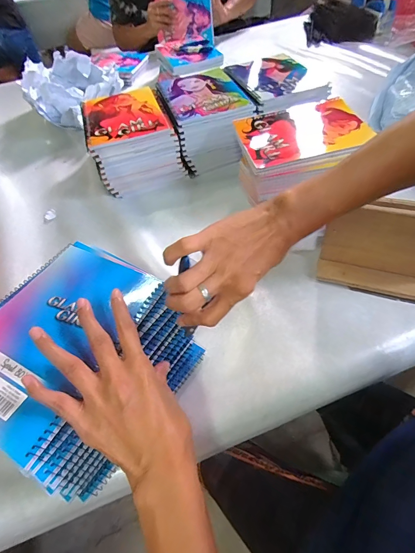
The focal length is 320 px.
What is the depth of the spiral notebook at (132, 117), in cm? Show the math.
Endpoints: (84, 136), (165, 116)
True span ≈ 16.3 cm
Apparent span = √((165 - 84)² + (136 - 116)²) = 83 px
Distance = focal length · true span / apparent span = 320 · 16.3 / 83 = 62.8 cm
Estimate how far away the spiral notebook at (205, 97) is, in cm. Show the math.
Endpoints: (156, 84), (254, 108)
True span ≈ 20.8 cm
Apparent span = √((254 - 156)² + (108 - 84)²) = 101 px
Distance = focal length · true span / apparent span = 320 · 20.8 / 101 = 65.9 cm
